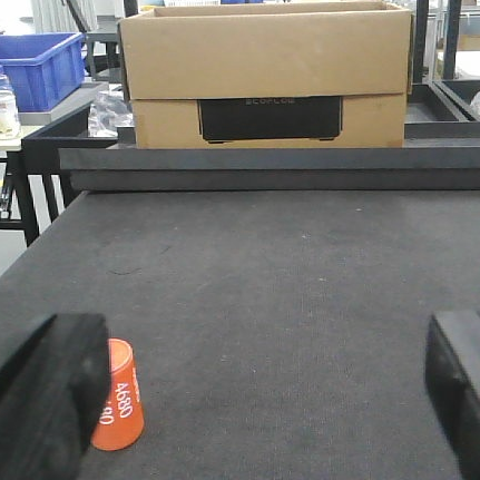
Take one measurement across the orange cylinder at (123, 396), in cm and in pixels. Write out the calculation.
Actual span ≈ 8.2 cm
Edge pixels: (115, 450), (132, 348)
Span in pixels = √((132 - 115)² + (450 - 348)²) = 103 px
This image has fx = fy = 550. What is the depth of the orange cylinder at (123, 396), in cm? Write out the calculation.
Distance from the camera = focal length × actual span / span in pixels = 550 × 8.2 / 103 = 43.8 cm
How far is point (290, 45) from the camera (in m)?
0.851
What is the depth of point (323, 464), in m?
0.428
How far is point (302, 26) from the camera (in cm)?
84.1
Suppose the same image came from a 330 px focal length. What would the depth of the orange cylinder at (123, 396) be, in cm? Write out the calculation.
Distance from the camera = focal length × actual span / span in pixels = 330 × 8.2 / 103 = 26.3 cm
